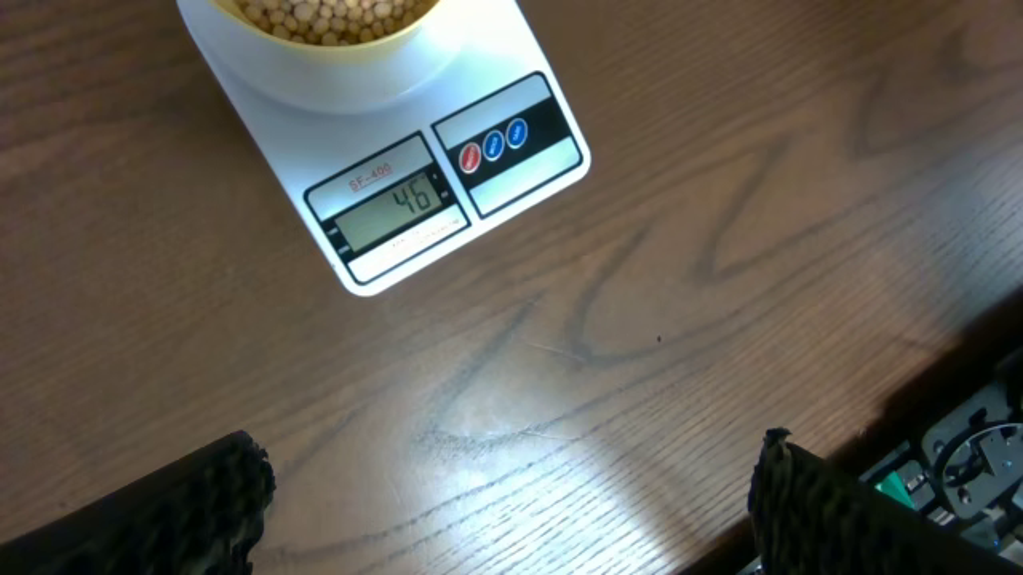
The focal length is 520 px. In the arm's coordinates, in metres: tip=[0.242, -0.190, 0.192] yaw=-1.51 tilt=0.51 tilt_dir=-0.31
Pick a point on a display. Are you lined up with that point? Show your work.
Display: at (409, 200)
Spot straight below the gripper: (440, 352)
Error right in the image ≈ -0.019 m
Error up in the image ≈ 0.081 m
Image right, in the arm's axes = (cos(yaw), sin(yaw)) = (cos(-1.51), sin(-1.51)) = (0.061, -0.998)
Image up, in the arm's axes = (-sin(yaw), cos(yaw)) = (0.998, 0.061)
Move = error right · image right + error up · image up = -0.019 · (0.061, -0.998) + 0.081 · (0.998, 0.061) = (0.080, 0.024) m
Goal = tip + move = (0.242, -0.190) + (0.080, 0.024) = (0.322, -0.166) m
Length of the move = √(0.080² + 0.024²) = 0.084 m
Lined up (within 0.02 m)? 0.084 ≥ 0.02, so no
